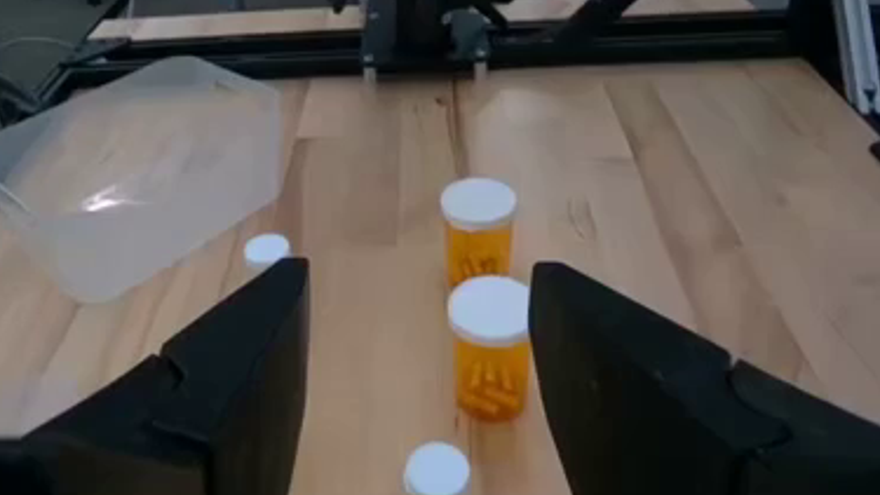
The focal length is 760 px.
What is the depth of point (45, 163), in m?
0.570
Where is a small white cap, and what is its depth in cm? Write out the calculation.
Location: (435, 465)
Edges: (404, 471), (470, 471)
Apparent size = 470 - 404 = 66 px
True size: about 2.7 cm
Distance = focal length * true size / apparent size = 760 * 2.7 / 66 = 31.1 cm
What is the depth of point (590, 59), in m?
0.728
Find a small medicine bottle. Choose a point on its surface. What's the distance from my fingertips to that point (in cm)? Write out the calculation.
Where the fingertips would meet: at (435, 305), depth: about 11.0 cm
Small medicine bottle: at (491, 296), depth: about 38.5 cm
Forward = object depth - fingertip depth = 38.5 - 11.0 = 27.5 cm
Right of the fingertips: about 5.4 cm
Down from the fingertips: about 4.4 cm
Distance = sqrt(forward^2 + right^2 + down^2) = sqrt(27.5^2 + 5.4^2 + 4.4^2) = 28.4 cm
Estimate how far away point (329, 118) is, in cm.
68.5
